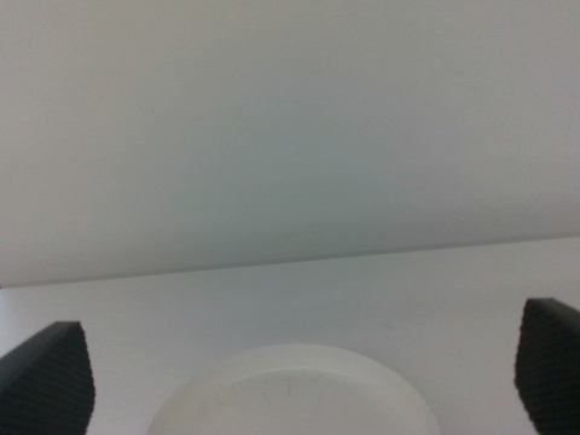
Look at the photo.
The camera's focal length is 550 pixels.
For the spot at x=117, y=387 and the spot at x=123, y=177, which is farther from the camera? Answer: spot at x=123, y=177
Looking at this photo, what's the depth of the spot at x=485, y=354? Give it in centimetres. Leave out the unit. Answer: 44.4
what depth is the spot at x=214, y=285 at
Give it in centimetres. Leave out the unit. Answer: 57.2
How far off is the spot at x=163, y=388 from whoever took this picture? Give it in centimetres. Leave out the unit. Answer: 42.4
